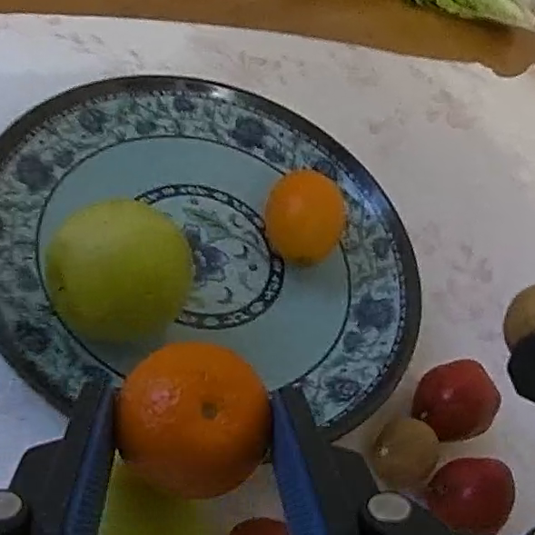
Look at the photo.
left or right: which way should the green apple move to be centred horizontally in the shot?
right
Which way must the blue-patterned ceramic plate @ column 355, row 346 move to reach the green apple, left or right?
left
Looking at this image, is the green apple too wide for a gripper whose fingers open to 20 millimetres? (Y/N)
Y
